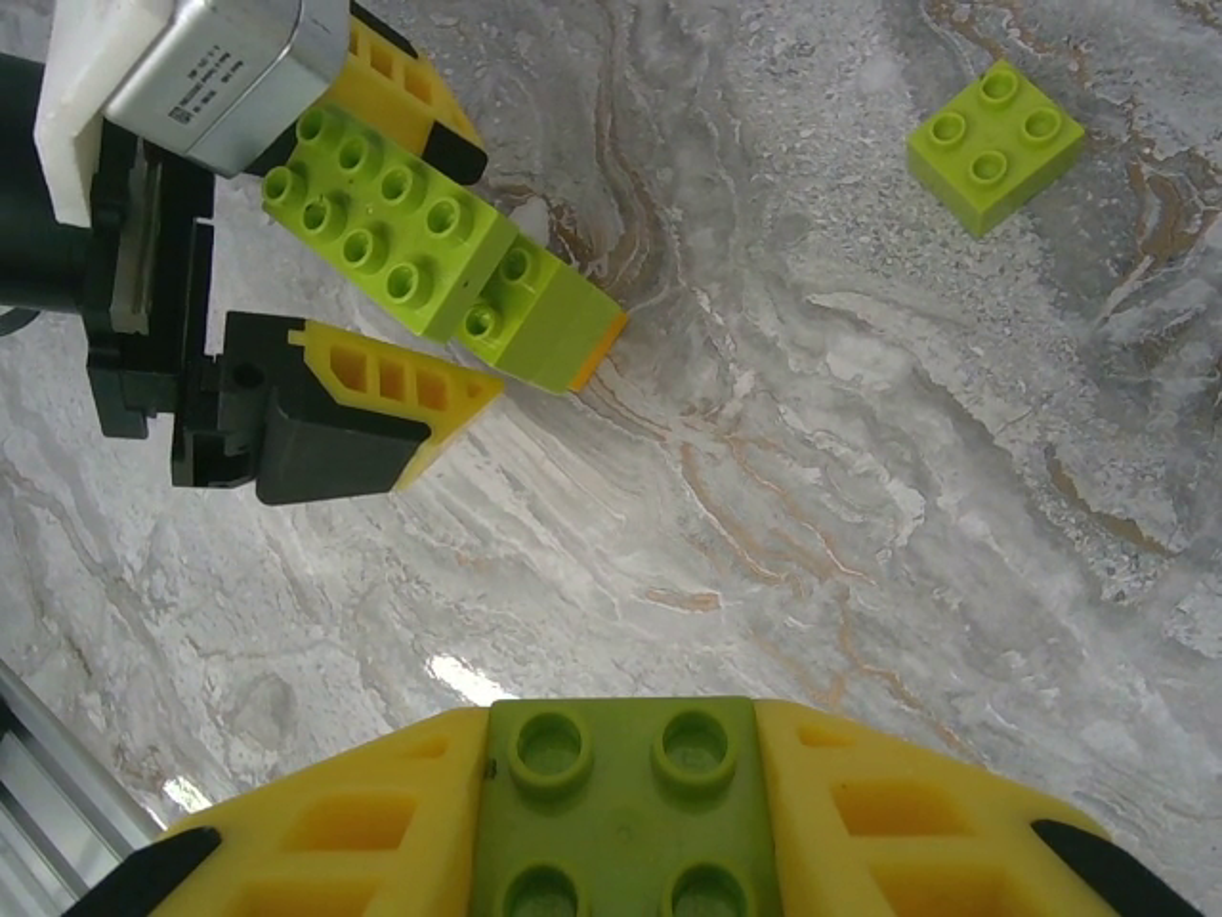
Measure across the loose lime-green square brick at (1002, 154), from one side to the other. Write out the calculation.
Actual span ≈ 3.4 cm
Edges: (953, 100), (1036, 193)
Apparent span = sqrt((1036 - 953)^2 + (193 - 100)^2) = 125 px
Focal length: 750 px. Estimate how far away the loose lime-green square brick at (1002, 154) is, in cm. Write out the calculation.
Distance = focal length * actual span / apparent span = 750 * 3.4 / 125 = 20.4 cm
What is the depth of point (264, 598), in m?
0.305
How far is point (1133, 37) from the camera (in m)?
0.206
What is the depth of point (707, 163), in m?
0.252
